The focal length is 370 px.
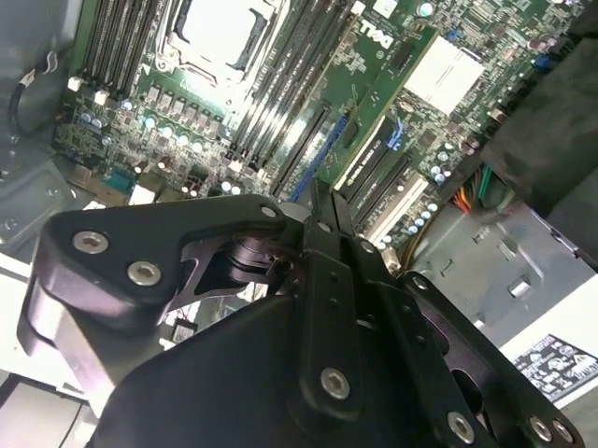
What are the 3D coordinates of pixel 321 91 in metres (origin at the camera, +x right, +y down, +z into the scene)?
(0.019, -0.101, 0.286)

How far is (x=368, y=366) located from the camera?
3.26 inches

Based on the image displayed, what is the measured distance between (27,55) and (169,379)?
267 mm

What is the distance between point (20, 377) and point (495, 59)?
172.0 centimetres

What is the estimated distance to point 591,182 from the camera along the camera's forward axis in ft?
0.632

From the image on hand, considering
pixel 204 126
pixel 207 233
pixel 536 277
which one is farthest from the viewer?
pixel 204 126

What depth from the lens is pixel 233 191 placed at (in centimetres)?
32.5

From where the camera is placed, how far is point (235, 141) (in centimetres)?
30.7

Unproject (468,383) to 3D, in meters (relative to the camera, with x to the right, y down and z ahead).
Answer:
(0.047, 0.045, 0.101)

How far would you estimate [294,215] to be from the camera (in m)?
0.136

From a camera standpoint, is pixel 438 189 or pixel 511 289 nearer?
pixel 511 289

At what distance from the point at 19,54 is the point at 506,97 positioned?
340 mm

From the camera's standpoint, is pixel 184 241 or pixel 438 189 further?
pixel 438 189

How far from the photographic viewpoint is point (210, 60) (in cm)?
27.1

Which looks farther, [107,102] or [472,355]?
[107,102]

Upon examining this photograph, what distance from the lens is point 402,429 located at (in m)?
0.069

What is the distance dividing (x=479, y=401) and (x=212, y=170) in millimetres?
275

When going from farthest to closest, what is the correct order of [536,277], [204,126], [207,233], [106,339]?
1. [204,126]
2. [536,277]
3. [207,233]
4. [106,339]

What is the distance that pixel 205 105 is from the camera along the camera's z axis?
0.966 feet

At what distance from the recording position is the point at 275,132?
30.3 cm

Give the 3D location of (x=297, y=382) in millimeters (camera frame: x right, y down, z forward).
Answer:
(0, 28, 64)

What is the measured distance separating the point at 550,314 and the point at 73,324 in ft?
0.764

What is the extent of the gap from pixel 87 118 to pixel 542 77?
35.1cm
